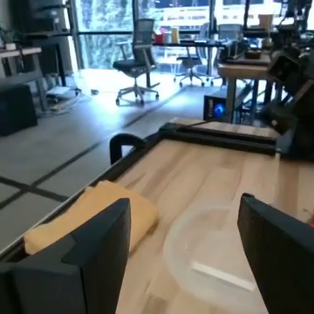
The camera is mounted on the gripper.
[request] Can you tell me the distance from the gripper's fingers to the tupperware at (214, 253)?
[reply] 331 mm
